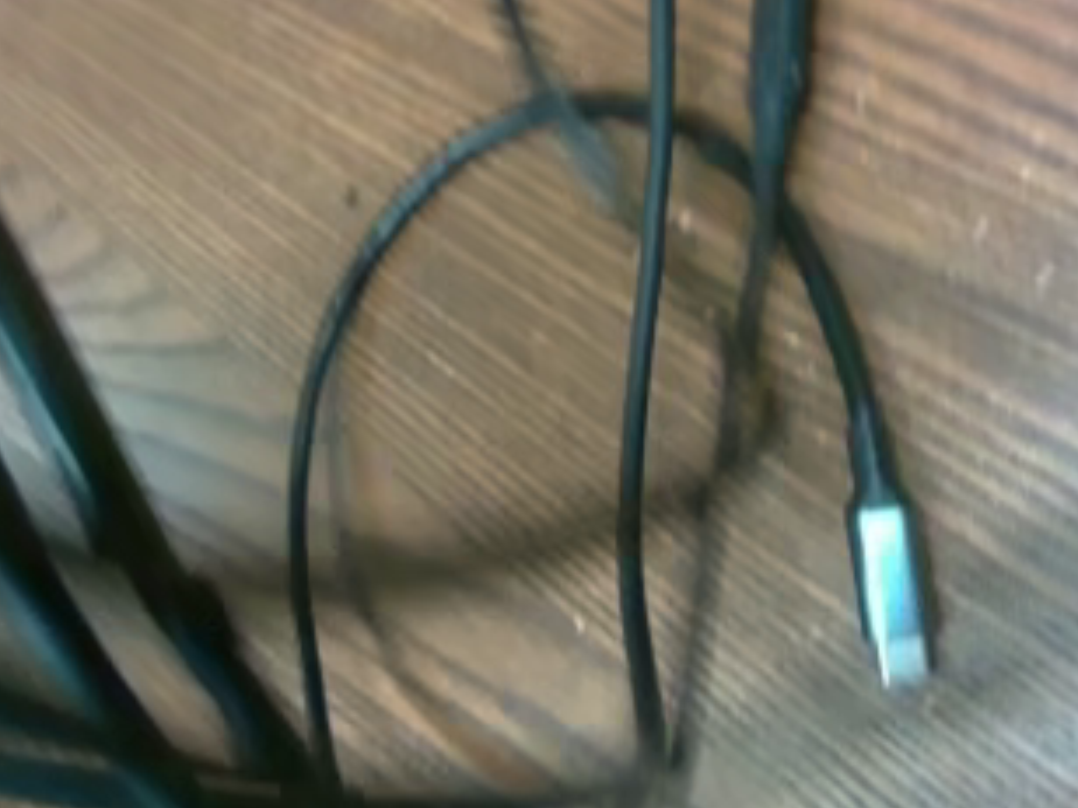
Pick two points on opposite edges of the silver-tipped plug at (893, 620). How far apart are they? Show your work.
Real size ≈ 3.0 cm
Edge pixels: (879, 505), (902, 686)
Size in pixels = √((902 - 879)² + (686 - 505)²) = 182 px
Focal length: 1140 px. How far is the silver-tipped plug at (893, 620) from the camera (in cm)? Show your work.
Distance from the camera = focal length × real size / size in pixels = 1140 × 3.0 / 182 = 18.8 cm
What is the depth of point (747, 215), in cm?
20.6
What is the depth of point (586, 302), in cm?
22.8
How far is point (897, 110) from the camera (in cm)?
18.9
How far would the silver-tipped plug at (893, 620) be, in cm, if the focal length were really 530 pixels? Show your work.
Distance from the camera = focal length × real size / size in pixels = 530 × 3.0 / 182 = 8.7 cm
